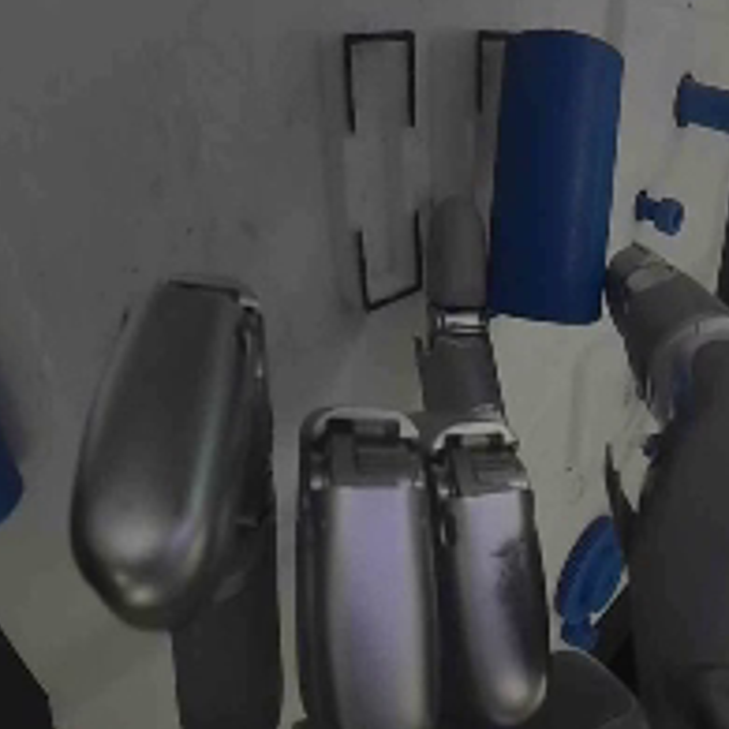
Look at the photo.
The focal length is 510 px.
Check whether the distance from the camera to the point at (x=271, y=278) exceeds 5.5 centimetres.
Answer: Yes.
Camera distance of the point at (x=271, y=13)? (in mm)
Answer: Estimated at 110 millimetres.
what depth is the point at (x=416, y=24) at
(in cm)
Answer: I'd say 12.7 centimetres.
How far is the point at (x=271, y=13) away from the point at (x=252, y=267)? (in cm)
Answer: About 4.9 centimetres, straight-line.
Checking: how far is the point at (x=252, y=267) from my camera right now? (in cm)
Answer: The camera is 12.7 centimetres from the point at (x=252, y=267).
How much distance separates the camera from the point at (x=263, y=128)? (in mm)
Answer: 118 millimetres or so.
